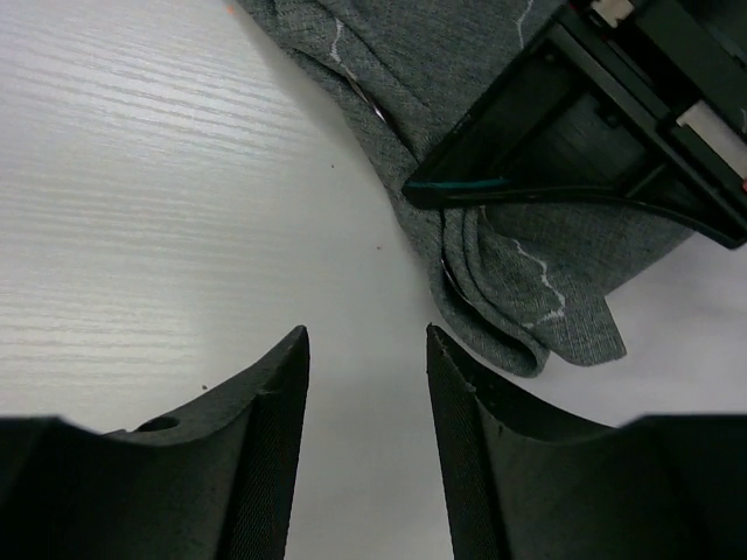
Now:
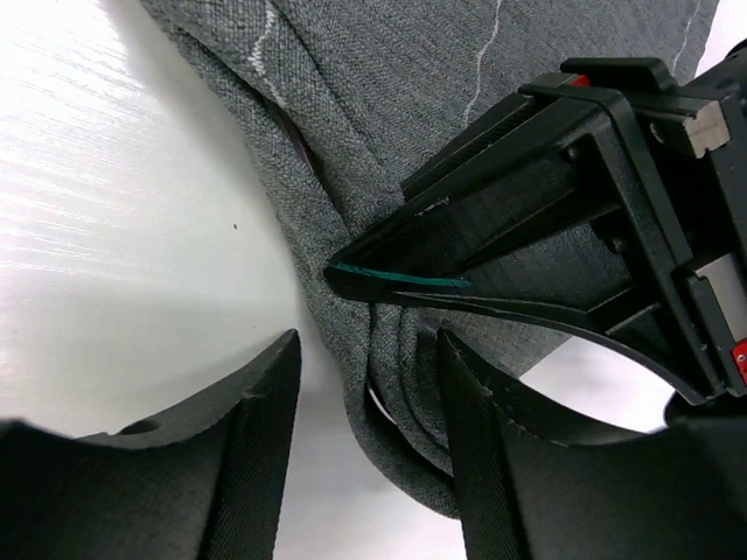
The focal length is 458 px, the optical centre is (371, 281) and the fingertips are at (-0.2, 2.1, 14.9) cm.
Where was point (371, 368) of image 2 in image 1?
[445, 256]
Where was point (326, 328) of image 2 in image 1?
[411, 234]
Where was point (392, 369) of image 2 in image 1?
[458, 254]
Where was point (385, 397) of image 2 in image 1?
[456, 276]
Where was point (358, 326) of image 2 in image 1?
[432, 228]
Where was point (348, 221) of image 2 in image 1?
[414, 152]
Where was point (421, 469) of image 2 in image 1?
[495, 339]
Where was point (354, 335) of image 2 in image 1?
[429, 234]
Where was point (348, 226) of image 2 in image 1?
[414, 156]
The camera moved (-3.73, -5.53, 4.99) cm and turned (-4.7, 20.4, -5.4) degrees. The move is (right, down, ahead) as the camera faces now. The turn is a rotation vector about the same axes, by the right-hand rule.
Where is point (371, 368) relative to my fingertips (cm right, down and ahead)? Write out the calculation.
Same point in image 1: (445, 256)
Lens distortion: small
Corrected for the turn = (445, 256) rotated by (4.7, -20.4, 5.4) degrees = (284, 217)
Shift in y = 217 − 368 = -151 px
Pixels from centre = 217 − 281 = -64 px
Depth = (focal length × move down − pixels from centre × move ahead) / shift = (458 × (-5.53) − (-64) × 4.99) / (-151) = (-2532.74 − (-319.36)) / (-151) = -2213.38 / (-151) = 14.7 cm
Right of the camera = (x − centre x) × depth / focal length = (371 − 371) × 14.7 / 458 = 0.0 cm
Down from the camera = (y − centre y) × depth / focal length = (368 − 281) × 14.7 / 458 = 2.8 cm
Offset = (right, down, depth) − fingertips = (0.0, 2.8, 14.7) − (-0.2, 2.1, 14.9) = (0.2, 0.7, -0.2) cm
If I closed now, would that point be between the fingertips? yes
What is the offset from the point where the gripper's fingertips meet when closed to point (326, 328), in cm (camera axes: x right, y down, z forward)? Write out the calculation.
Same point in image 1: (411, 234)
Lens distortion: small
Corrected for the turn = (411, 234) rotated by (4.7, -20.4, 5.4) degrees = (251, 189)
Shift in y = 189 − 328 = -139 px
Pixels from centre = 189 − 281 = -92 px
Depth = (focal length × move down − pixels from centre × move ahead) / shift = (458 × (-5.53) − (-92) × 4.99) / (-139) = (-2532.74 − (-459.08)) / (-139) = -2073.66 / (-139) = 14.9 cm
Right of the camera = (x − centre x) × depth / focal length = (326 − 371) × 14.9 / 458 = -1.5 cm
Down from the camera = (y − centre y) × depth / focal length = (328 − 281) × 14.9 / 458 = 1.5 cm
Offset = (right, down, depth) − fingertips = (-1.5, 1.5, 14.9) − (-0.2, 2.1, 14.9) = (-1.3, -0.6, 0.0) cm
If I closed now, would that point be between the fingertips? yes
